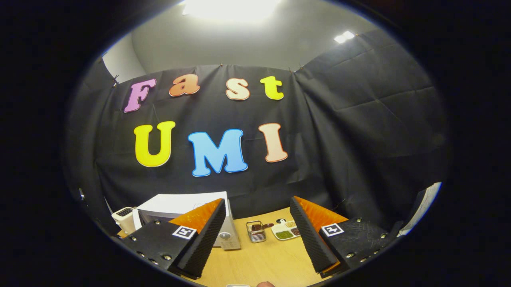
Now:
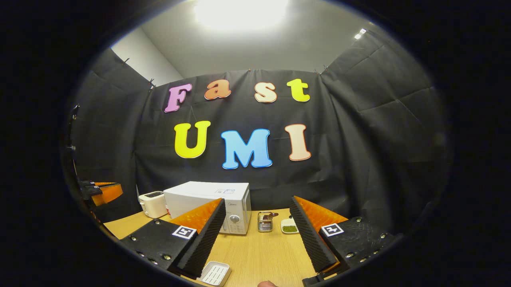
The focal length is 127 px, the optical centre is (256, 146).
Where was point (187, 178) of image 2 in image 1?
[154, 190]
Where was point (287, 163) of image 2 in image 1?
[263, 165]
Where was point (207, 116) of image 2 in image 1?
[172, 116]
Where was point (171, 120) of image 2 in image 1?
[131, 121]
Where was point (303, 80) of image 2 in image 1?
[277, 77]
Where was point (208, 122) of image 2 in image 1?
[173, 123]
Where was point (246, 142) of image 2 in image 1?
[217, 145]
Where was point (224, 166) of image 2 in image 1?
[194, 173]
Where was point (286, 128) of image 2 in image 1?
[260, 128]
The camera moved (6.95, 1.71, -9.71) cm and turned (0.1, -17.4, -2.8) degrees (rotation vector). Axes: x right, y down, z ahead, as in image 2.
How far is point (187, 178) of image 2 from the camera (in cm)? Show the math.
Same point in image 1: (154, 190)
Lens distortion: too large to triangulate
Depth by eye ≈ 81.9 cm
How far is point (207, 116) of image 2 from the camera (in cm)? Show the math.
Same point in image 1: (172, 116)
Lens distortion: too large to triangulate
Depth by eye ≈ 89.9 cm
